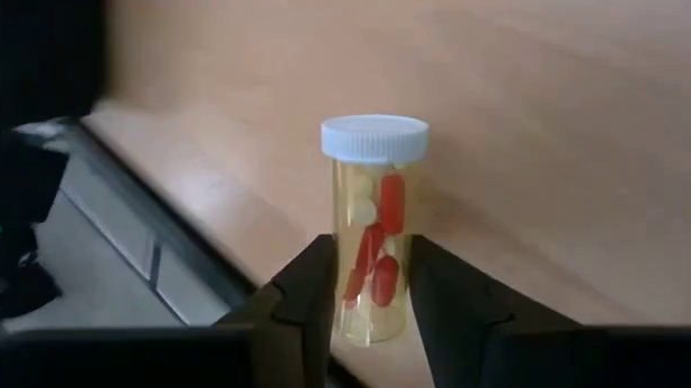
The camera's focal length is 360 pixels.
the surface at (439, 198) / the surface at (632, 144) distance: 1.9 inches
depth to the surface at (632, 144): 3.3 inches
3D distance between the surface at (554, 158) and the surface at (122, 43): 8.2 inches
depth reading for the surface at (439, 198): 4.4 inches
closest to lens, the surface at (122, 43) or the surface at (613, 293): The surface at (613, 293)
